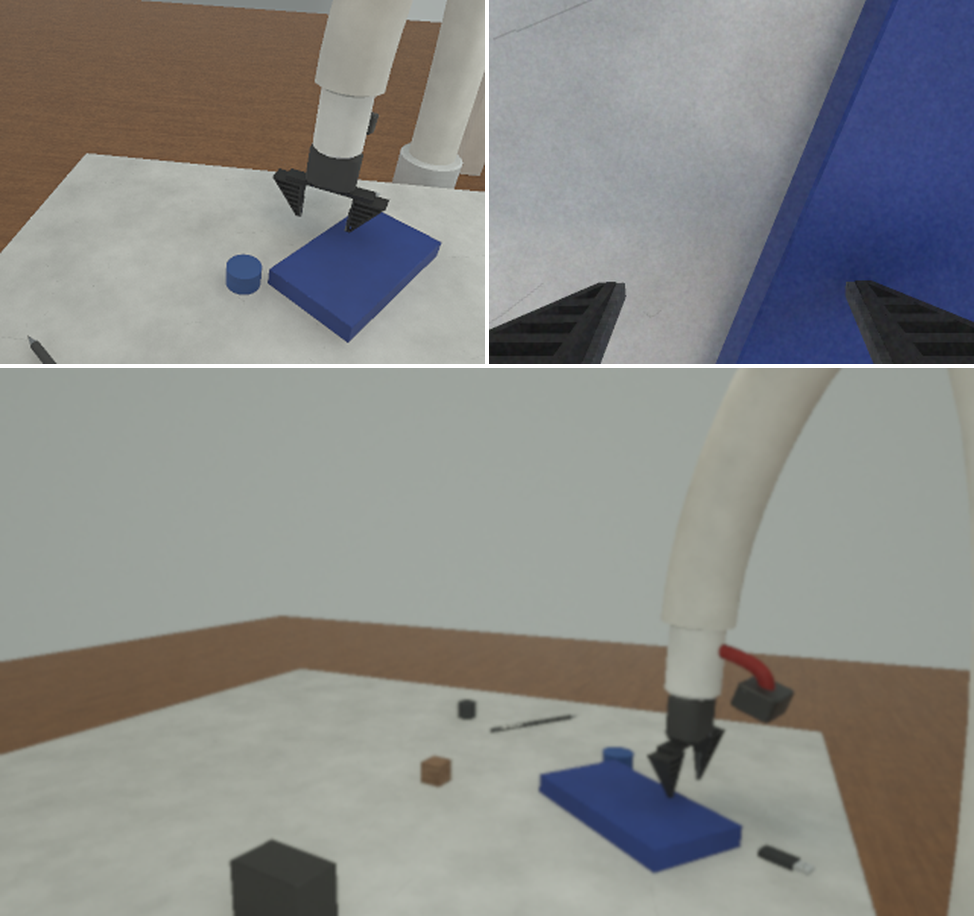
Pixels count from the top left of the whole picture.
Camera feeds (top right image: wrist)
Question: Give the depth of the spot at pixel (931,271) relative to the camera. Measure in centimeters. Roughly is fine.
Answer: Approximately 11 centimeters.

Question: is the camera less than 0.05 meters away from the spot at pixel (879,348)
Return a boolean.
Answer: False

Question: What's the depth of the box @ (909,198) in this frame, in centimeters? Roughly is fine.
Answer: About 10 centimeters from the camera.

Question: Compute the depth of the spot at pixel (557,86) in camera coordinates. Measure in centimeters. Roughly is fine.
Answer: That's 11 centimeters.

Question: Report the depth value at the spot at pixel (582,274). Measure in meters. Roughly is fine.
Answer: Close to 0.13 meters.

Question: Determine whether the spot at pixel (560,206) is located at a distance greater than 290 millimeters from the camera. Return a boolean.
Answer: False

